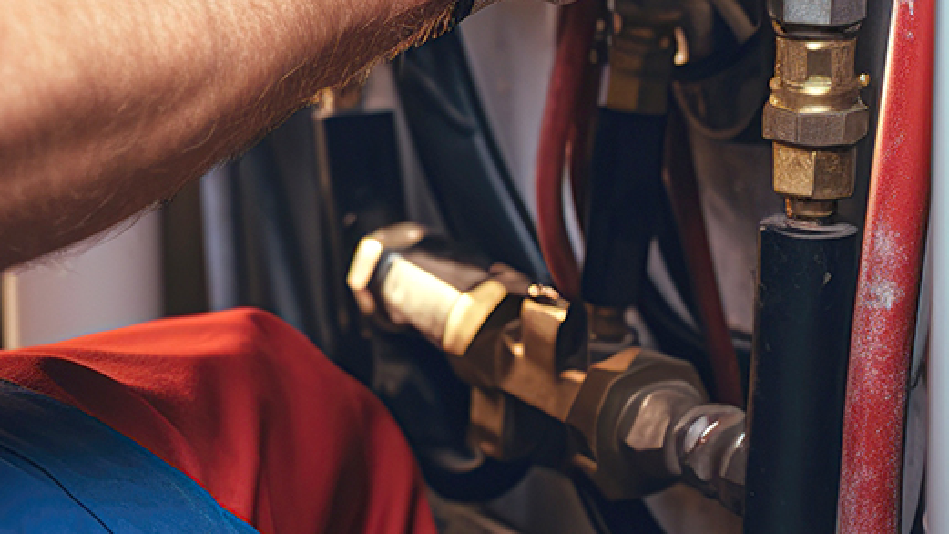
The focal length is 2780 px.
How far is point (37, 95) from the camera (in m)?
0.690
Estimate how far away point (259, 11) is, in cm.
72.9
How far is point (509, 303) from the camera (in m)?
0.991
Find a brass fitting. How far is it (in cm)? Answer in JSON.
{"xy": [551, 372], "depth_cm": 96.7}
